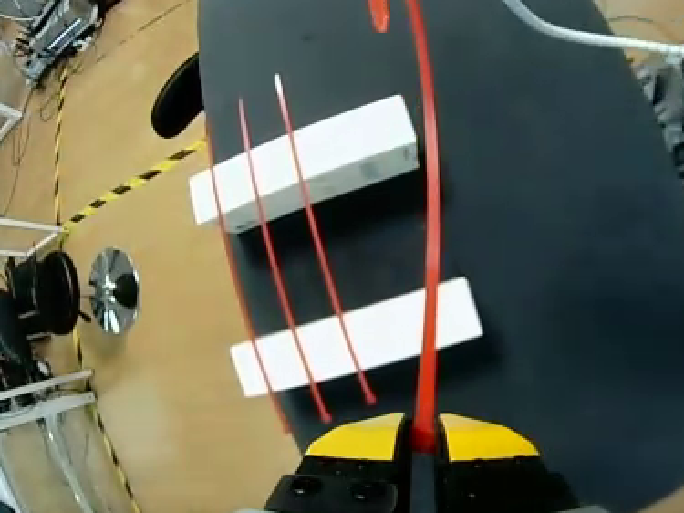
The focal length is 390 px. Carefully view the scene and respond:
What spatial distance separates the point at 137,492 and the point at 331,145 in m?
2.042

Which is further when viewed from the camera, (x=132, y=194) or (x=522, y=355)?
(x=132, y=194)

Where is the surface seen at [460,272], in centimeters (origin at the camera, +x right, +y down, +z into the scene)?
(15.4, 2.2, 48.8)

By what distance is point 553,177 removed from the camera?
0.465 metres

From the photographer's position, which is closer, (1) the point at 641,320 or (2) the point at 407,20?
(1) the point at 641,320

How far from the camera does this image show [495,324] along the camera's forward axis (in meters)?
0.474

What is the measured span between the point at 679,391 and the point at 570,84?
0.512m

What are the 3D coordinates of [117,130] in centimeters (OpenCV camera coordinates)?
(-115.0, -59.5, 162.0)

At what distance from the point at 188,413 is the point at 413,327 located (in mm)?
1411

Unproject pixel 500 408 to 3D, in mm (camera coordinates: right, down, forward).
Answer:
(207, 209, 465)

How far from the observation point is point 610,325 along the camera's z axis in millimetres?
433

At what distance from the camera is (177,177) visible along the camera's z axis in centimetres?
149.4

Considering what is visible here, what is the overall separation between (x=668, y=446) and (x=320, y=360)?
1.816 feet

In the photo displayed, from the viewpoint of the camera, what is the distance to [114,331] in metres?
1.553

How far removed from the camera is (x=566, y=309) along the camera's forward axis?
45.1 cm

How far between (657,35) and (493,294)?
167.2 cm

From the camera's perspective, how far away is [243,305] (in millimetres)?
564

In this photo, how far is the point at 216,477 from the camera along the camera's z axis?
1414 millimetres

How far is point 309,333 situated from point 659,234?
502mm

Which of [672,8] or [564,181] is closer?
[564,181]

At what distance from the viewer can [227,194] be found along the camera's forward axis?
44.6 centimetres
